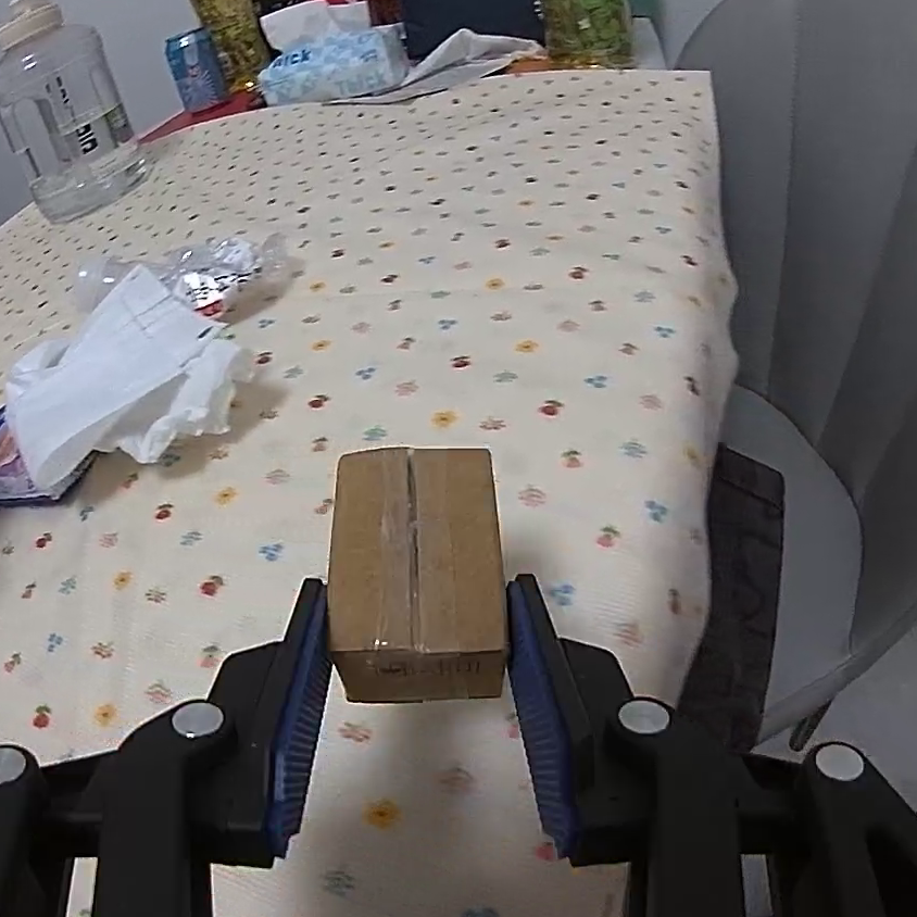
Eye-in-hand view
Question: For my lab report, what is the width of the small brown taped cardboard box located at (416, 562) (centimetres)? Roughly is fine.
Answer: About 3 cm across.

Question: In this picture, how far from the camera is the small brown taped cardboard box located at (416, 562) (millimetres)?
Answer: Looks like 116 mm.

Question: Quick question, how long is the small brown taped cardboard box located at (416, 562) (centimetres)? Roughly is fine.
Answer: My estimate is 5 cm.

